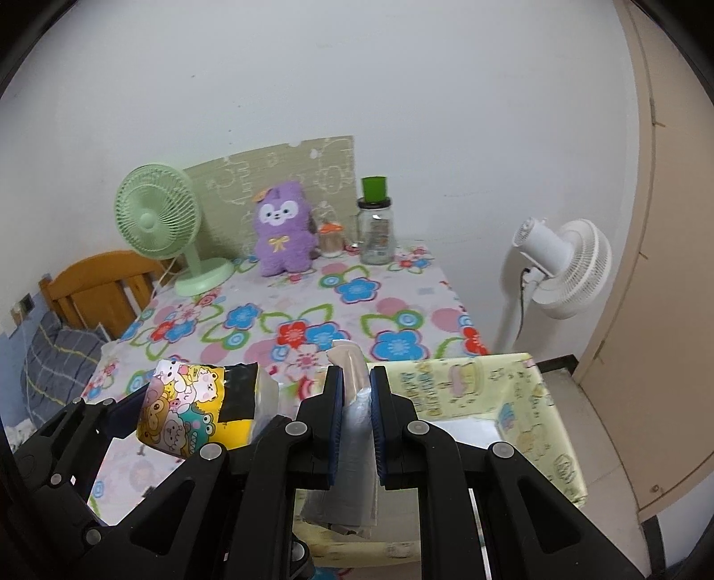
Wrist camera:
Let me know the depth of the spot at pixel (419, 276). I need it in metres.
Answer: roughly 0.540 m
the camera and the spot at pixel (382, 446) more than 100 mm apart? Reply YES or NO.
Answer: NO
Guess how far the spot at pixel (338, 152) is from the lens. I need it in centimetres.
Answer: roughly 58.5 cm
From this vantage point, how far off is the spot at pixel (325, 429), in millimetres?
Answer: roughly 79 mm
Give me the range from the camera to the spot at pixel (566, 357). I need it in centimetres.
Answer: roughly 105.9 cm
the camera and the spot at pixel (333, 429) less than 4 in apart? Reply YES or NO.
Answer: YES
